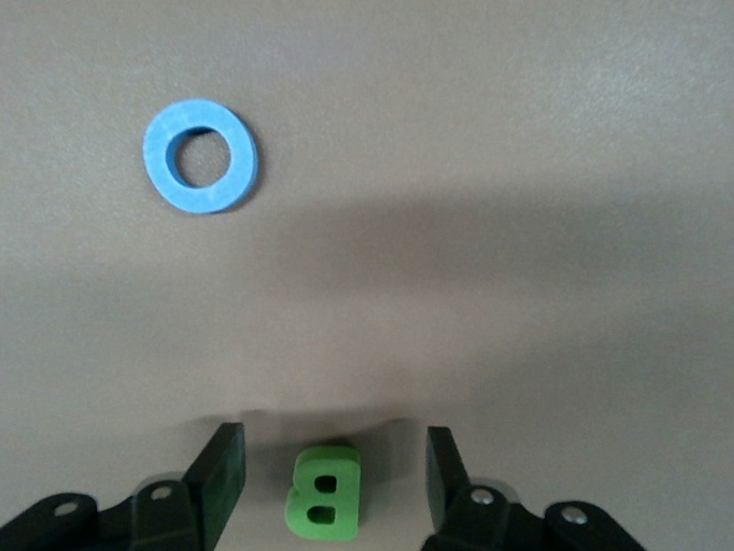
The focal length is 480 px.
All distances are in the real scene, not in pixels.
From the spot at 269,162 to the spot at 603,413 it is 6 inches.
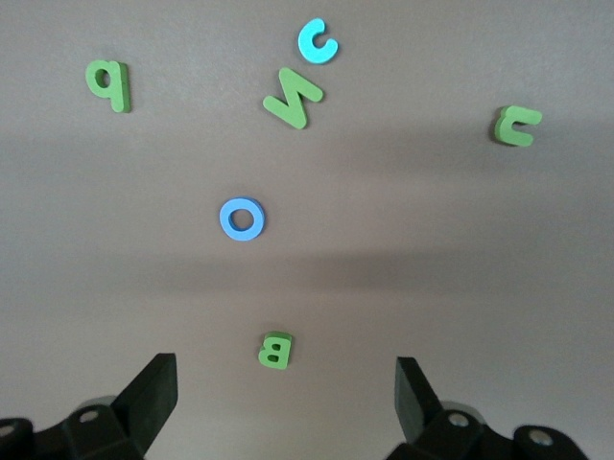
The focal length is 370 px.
From the spot at 438,222 to the spot at 146,221 it is 9 inches.
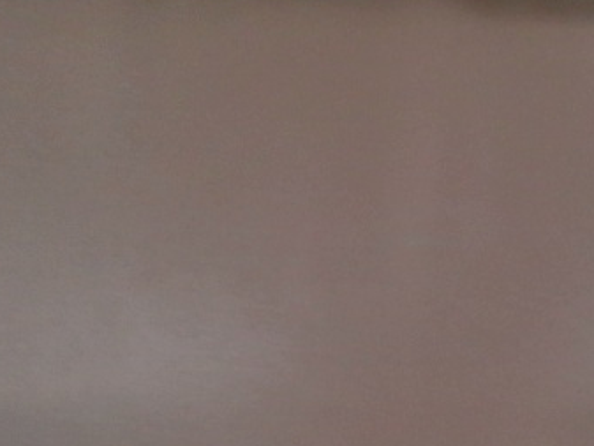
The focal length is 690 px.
From the spot at 441,228 to the spot at 60,50 it is 13 inches.
